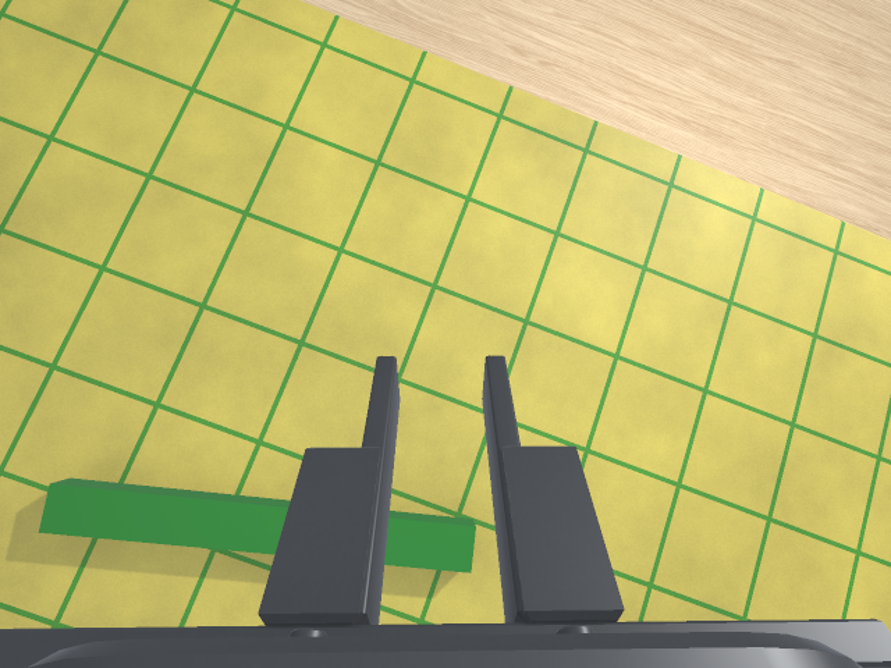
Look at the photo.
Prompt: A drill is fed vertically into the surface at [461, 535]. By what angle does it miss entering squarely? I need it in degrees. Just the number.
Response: 0

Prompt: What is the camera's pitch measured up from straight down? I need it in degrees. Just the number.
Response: 8

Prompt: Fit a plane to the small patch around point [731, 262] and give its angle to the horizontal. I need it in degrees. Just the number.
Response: 0

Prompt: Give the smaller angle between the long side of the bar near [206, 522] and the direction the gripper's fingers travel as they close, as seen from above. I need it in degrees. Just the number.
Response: 7

